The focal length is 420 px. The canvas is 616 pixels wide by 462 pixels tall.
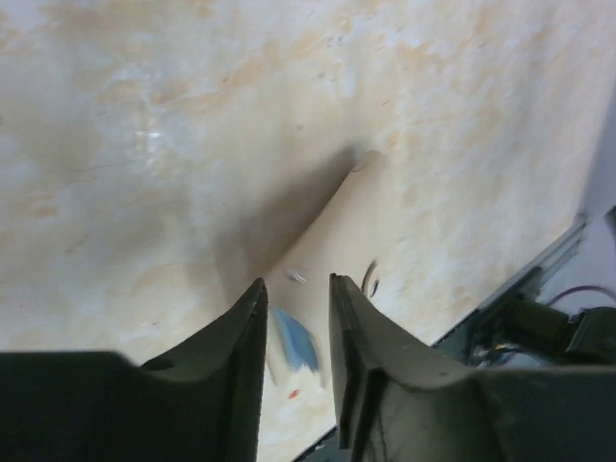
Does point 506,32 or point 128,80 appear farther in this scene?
point 506,32

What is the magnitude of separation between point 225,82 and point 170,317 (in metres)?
0.100

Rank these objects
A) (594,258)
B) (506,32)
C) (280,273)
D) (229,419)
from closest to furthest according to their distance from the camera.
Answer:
(229,419) → (280,273) → (506,32) → (594,258)

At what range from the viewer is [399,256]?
0.979 feet

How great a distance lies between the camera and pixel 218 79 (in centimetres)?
15.9

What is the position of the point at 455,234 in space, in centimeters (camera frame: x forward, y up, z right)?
(35.5, -0.3, 12.6)

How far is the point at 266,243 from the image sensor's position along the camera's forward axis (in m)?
0.203

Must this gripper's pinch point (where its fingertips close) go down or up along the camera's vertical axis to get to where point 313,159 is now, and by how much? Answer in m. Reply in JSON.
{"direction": "up", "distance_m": 0.055}

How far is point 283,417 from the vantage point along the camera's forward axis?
26.0 cm

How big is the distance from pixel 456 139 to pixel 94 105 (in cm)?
24.7

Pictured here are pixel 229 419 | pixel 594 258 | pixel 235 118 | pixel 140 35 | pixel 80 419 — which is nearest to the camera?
pixel 80 419

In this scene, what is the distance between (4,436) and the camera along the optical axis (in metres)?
0.030

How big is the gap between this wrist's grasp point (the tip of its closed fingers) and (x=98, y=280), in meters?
0.075

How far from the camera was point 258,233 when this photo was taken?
198 mm

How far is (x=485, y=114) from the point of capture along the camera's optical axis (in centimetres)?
32.3

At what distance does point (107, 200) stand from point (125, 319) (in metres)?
0.049

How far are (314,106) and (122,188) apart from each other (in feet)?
0.315

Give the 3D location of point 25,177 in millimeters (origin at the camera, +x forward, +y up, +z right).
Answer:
(124, 16, -86)

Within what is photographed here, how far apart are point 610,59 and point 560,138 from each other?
0.143m

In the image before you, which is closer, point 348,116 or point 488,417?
point 488,417

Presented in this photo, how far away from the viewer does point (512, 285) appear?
1.666 ft

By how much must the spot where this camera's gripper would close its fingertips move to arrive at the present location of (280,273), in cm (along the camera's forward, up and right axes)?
(4.8, -0.1, -1.1)

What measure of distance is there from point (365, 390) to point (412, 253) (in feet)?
0.818

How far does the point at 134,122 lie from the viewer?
142 mm

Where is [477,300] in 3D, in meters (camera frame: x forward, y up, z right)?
(0.449, -0.075, 0.183)

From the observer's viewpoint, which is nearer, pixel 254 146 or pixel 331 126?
pixel 254 146

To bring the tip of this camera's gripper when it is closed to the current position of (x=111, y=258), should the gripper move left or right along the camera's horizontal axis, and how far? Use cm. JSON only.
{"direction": "left", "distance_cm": 7.0}
